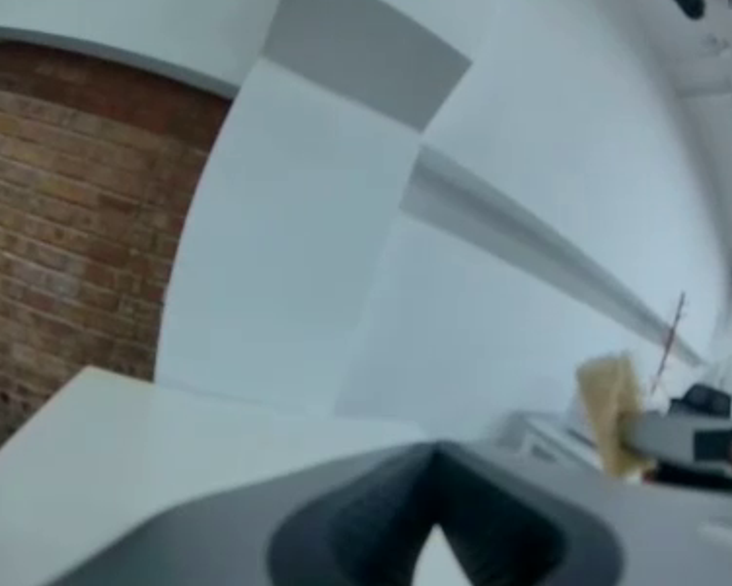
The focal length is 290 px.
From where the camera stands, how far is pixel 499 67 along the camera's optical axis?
70.5 cm

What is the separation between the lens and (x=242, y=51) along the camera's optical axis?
542 millimetres

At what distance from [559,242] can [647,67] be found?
1468 millimetres

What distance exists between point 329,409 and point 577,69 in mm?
1494

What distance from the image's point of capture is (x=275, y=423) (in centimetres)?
58.6

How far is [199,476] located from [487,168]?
93.1 centimetres

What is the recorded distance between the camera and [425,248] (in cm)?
89.3

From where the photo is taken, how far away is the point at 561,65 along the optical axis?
0.782 meters

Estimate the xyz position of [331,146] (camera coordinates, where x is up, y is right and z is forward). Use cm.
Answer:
(30.8, -8.0, 59.7)

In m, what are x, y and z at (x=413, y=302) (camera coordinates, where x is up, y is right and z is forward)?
(-0.031, 0.148, 0.909)

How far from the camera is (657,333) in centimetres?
164.3

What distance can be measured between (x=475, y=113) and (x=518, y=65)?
301 mm

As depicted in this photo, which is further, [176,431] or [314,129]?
[314,129]

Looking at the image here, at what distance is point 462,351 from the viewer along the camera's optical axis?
39.34 inches

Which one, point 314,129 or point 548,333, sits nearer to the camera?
point 314,129

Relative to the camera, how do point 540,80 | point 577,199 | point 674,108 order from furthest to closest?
1. point 674,108
2. point 577,199
3. point 540,80

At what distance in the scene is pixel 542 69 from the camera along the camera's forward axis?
75.7cm

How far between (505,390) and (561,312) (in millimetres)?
460

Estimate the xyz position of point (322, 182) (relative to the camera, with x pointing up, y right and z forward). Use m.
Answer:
(0.231, -0.096, 0.605)

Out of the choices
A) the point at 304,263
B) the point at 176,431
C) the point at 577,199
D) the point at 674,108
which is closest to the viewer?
the point at 176,431

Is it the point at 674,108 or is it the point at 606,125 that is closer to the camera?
the point at 606,125

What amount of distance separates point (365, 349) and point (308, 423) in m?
0.312

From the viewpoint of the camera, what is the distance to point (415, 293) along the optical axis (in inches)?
35.62
